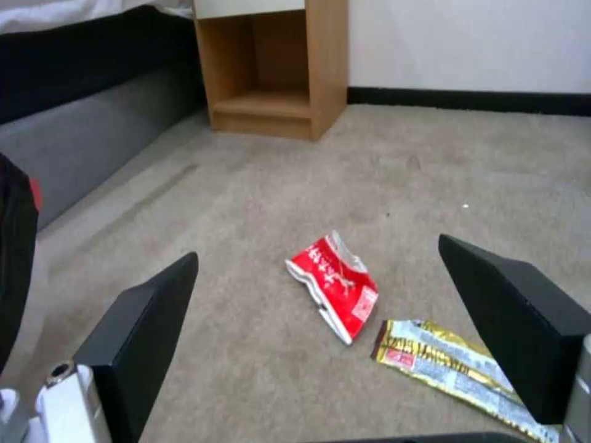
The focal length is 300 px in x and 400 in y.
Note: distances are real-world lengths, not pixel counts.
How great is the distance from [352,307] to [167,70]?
98.9cm

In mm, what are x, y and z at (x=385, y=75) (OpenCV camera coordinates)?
(315, -375, 1063)

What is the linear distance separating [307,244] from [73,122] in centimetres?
63.4

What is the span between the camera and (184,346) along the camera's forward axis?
0.429 m

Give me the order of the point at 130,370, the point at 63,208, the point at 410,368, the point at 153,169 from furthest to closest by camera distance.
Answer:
the point at 153,169 → the point at 63,208 → the point at 410,368 → the point at 130,370

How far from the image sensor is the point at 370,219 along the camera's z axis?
1.993ft

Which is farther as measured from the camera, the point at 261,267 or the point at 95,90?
the point at 95,90

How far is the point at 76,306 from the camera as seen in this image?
0.508m

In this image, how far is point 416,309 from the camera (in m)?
0.436

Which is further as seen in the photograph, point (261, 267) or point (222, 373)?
point (261, 267)

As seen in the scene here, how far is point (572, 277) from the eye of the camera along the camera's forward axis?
1.477 feet

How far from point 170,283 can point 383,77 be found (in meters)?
1.096

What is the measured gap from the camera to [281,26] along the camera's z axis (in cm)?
113.1

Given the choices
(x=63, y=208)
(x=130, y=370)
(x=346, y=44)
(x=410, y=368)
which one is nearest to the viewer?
(x=130, y=370)

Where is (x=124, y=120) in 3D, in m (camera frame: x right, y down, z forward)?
(-0.512, -0.220, 0.908)

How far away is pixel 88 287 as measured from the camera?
539 millimetres

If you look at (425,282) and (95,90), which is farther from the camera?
(95,90)

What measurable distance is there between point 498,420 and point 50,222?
2.953 ft

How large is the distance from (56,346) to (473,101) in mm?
1142

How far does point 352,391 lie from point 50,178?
2.492 ft

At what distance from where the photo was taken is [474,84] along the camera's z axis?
957 millimetres

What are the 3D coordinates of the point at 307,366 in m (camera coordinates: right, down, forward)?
(0.016, 0.142, 0.389)

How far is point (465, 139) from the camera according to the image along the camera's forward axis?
0.830 m
